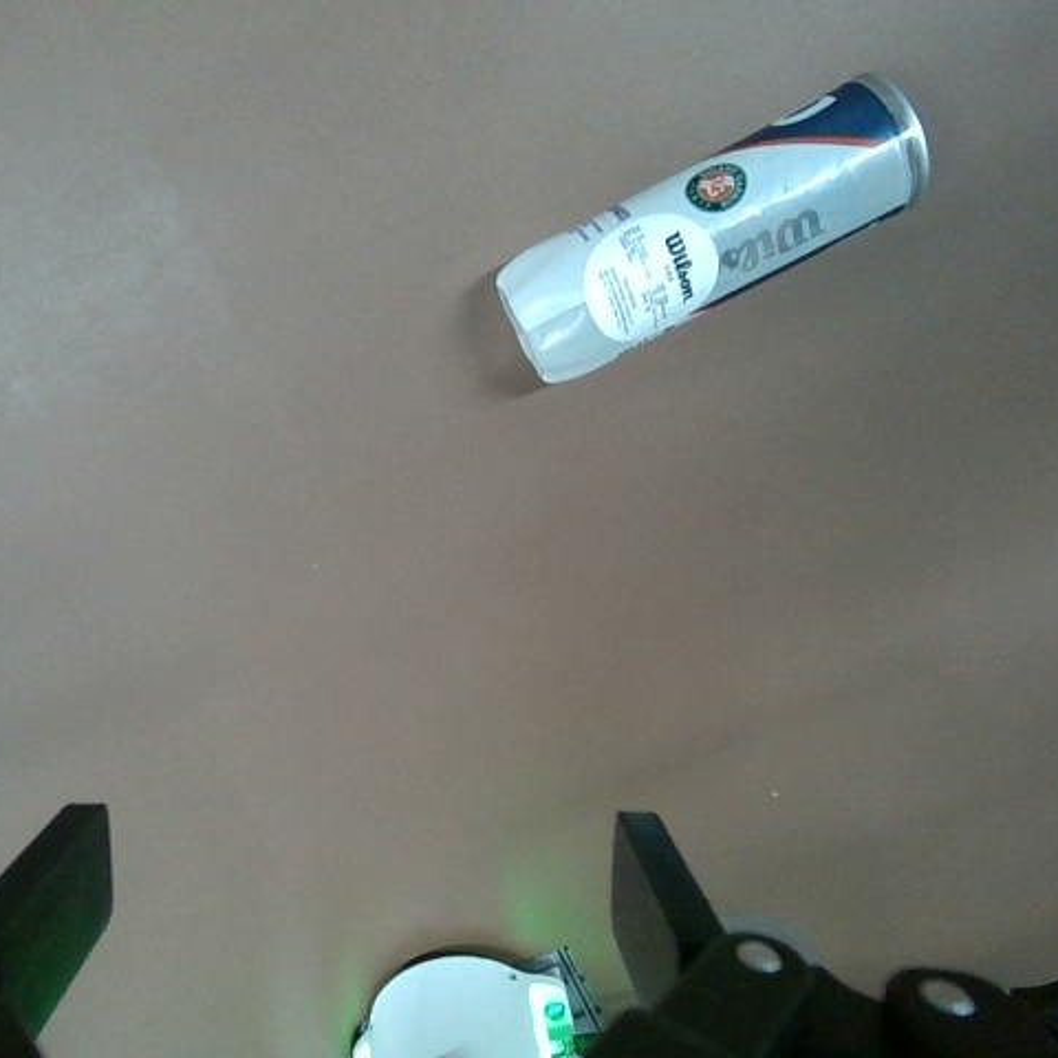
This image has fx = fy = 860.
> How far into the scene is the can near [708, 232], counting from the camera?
The depth is 42.7 cm.
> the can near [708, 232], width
About 6.9 cm across.
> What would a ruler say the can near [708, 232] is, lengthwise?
It measures roughly 22.0 cm.
